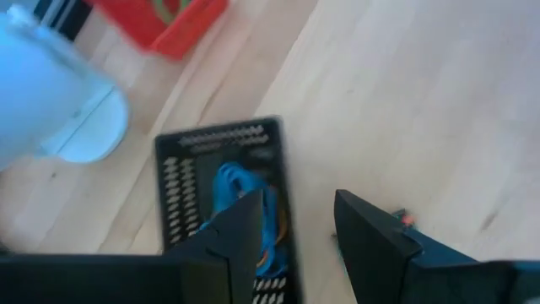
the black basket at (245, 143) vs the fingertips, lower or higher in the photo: Higher.
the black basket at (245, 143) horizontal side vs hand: Left.
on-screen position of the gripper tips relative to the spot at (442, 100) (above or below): Below.
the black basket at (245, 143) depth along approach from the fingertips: 155 mm.
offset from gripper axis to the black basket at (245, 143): Left 37 mm, then down 24 mm.
